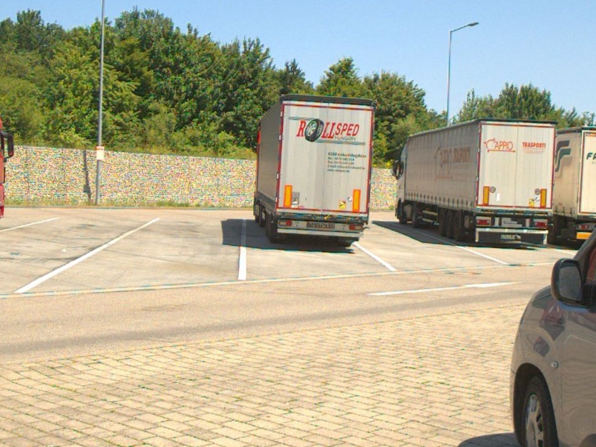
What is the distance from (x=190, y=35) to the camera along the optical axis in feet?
193

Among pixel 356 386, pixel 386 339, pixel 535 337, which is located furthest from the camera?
pixel 386 339

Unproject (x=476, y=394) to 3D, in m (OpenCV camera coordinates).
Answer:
(1.34, 1.22, 7.51)

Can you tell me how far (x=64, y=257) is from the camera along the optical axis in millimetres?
21342

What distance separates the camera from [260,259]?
77.2ft

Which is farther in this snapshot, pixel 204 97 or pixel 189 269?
pixel 204 97

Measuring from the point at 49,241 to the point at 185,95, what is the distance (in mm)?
32531

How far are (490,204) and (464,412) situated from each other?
1024 inches

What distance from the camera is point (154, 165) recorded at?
51216mm

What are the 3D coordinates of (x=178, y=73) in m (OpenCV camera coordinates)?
(-6.95, -8.31, 57.32)

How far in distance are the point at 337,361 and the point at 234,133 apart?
51409 mm

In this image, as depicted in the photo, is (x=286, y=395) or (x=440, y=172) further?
(x=440, y=172)

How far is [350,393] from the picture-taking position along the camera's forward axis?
7270 millimetres

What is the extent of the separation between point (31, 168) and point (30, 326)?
3581 centimetres

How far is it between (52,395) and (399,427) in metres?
2.40

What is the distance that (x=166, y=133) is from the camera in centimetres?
5490

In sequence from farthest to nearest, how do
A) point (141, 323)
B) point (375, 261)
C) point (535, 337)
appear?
point (375, 261)
point (141, 323)
point (535, 337)

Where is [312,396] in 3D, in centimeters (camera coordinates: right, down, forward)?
(11, 119, 719)

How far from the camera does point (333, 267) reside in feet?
73.6

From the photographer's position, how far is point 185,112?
56.3 meters

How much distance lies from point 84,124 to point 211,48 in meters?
11.5

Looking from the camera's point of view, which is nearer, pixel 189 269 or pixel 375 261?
pixel 189 269

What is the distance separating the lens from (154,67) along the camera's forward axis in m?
56.5
